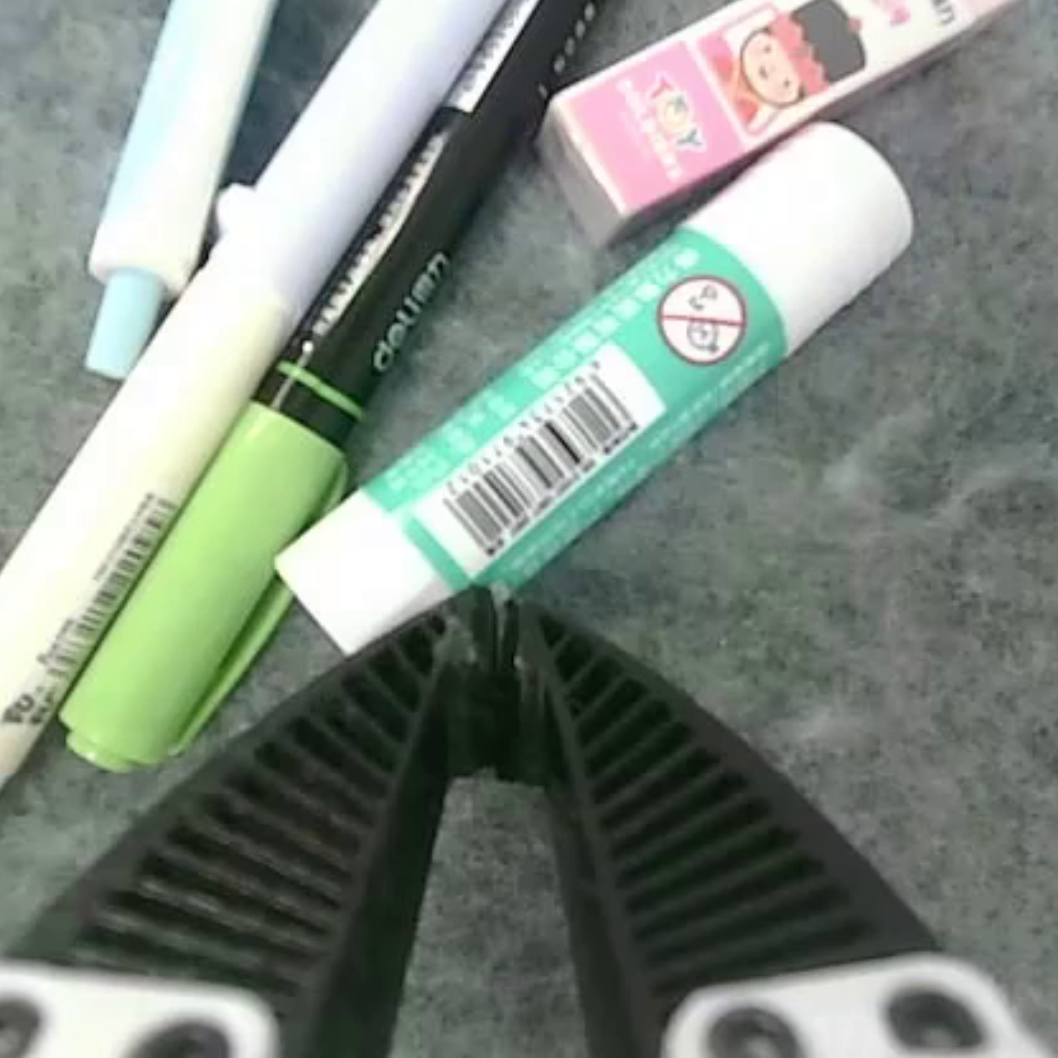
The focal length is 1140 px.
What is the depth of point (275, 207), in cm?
12.6
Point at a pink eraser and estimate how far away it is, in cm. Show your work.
Pixel: (652, 130)
Opposite edges: (742, 0), (806, 122)
Span in pixels = √((806 − 742)² + (122 − 0)²) = 138 px
Real span ≈ 1.6 cm
Depth = focal length × real span / span in pixels = 1140 × 1.6 / 138 = 13.2 cm
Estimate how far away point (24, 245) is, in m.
0.130
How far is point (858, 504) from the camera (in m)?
0.145
